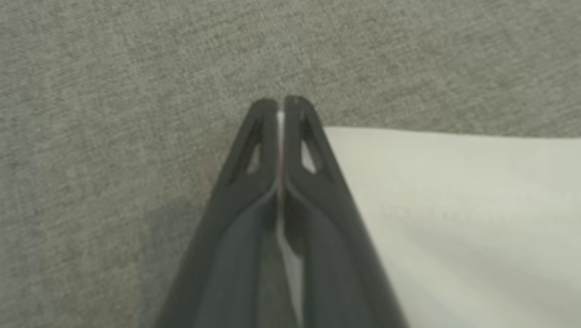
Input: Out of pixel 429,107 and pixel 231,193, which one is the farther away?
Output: Pixel 429,107.
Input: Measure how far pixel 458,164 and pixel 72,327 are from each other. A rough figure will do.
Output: 87 mm.
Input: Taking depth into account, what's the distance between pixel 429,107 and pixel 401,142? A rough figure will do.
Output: 11 mm.
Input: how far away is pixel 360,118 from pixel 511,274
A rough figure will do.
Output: 44 mm.
